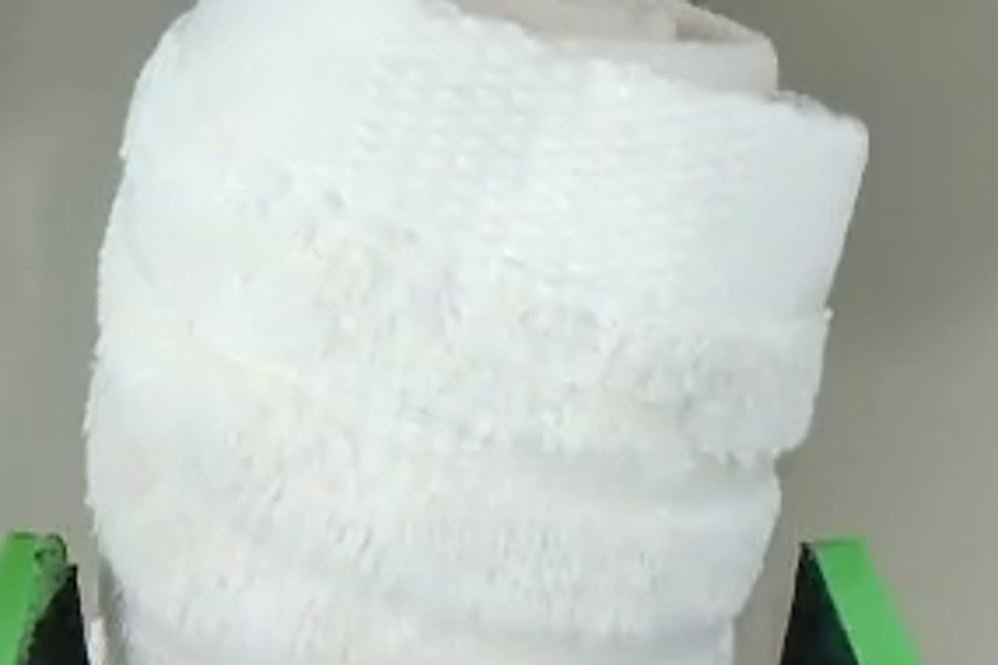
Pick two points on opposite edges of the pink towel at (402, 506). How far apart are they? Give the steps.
Physical size ~ 7.0 cm
Edge pixels: (84, 441), (756, 580)
Size in the image = sqrt((756 - 84)**2 + (580 - 441)**2) = 686 px
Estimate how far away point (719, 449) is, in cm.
11.0
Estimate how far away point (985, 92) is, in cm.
16.1
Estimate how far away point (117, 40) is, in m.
0.175
